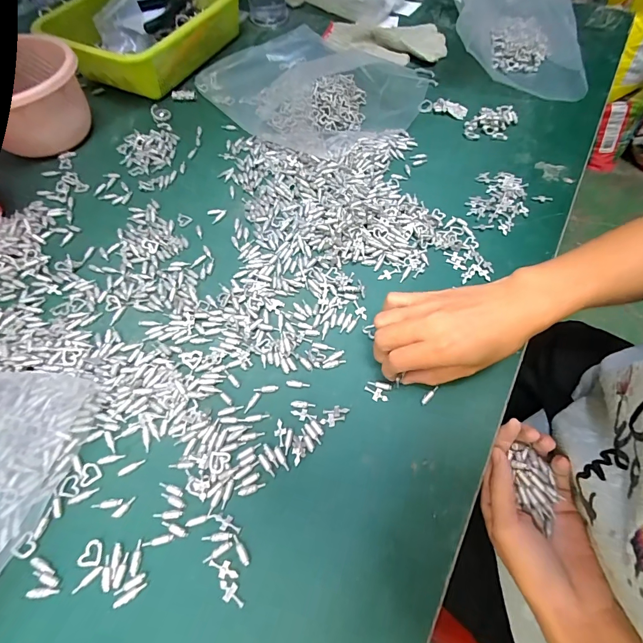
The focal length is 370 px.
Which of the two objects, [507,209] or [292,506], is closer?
[292,506]

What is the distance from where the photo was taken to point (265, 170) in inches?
17.66

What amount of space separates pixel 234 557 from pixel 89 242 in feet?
1.134

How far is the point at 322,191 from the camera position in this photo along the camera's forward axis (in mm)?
419

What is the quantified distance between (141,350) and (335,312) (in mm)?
175

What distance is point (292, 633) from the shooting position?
25.0 centimetres

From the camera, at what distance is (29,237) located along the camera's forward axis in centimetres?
42.7

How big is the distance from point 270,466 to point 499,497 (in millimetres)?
169

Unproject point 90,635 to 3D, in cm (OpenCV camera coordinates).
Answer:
(-13.8, 19.1, 25.8)

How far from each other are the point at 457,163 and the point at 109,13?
57.3 centimetres

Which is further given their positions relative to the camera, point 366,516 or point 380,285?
point 380,285

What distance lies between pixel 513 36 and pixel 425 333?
1.868 ft

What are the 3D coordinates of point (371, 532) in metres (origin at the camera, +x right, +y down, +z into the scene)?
(0.037, 0.144, 0.265)

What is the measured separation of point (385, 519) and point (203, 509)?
0.130 metres

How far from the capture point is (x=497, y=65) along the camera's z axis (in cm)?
51.0

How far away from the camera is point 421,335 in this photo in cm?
26.3

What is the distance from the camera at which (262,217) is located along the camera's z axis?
41.4 centimetres

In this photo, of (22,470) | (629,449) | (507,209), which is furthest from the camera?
(507,209)

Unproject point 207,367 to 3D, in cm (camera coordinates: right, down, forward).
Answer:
(-9.6, 3.8, 33.5)

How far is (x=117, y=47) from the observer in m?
0.571

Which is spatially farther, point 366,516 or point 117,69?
point 117,69

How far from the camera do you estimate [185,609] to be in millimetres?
260

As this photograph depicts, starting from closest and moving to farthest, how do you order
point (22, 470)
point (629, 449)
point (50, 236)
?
point (629, 449)
point (22, 470)
point (50, 236)
